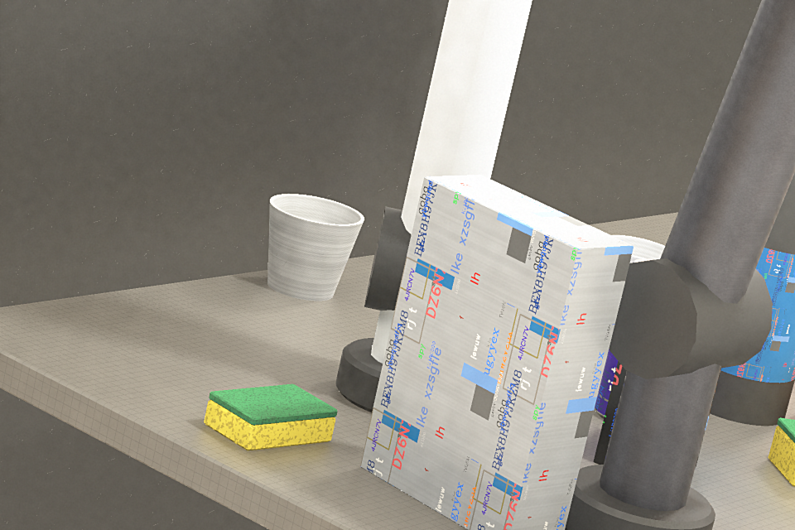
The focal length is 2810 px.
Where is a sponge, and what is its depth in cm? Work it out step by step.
Position in the image: (270, 416)
Endpoints: (205, 423), (337, 411)
Apparent size = √((337 - 205)² + (423 - 411)²) = 133 px
Physical size ≈ 10.1 cm
Depth = focal length · physical size / apparent size = 2810 · 10.1 / 133 = 213.4 cm
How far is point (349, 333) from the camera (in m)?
2.416
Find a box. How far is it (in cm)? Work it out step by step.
Position in the image: (494, 356)
Endpoints: (453, 521), (532, 199)
Apparent size = √((532 - 453)² + (521 - 199)²) = 332 px
Physical size ≈ 24.0 cm
Depth = focal length · physical size / apparent size = 2810 · 24.0 / 332 = 203.1 cm
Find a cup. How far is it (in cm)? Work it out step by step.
Position in the image: (309, 244)
Endpoints: (269, 240), (349, 256)
Apparent size = √((349 - 269)² + (256 - 240)²) = 82 px
Physical size ≈ 7.2 cm
Depth = focal length · physical size / apparent size = 2810 · 7.2 / 82 = 246.7 cm
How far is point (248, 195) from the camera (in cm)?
269.1
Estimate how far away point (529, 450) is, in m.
1.982
